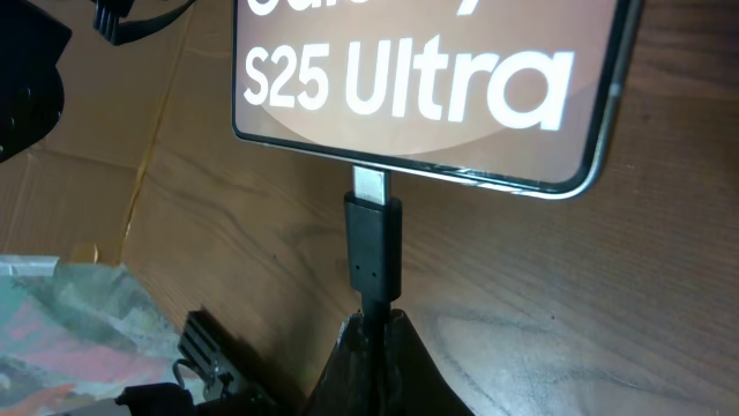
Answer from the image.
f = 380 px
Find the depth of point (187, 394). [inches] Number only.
13.8
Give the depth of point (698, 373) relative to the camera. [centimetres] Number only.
21.9
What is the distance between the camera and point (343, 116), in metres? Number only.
0.071
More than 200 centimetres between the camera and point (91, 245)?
No
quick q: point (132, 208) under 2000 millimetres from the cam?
Yes
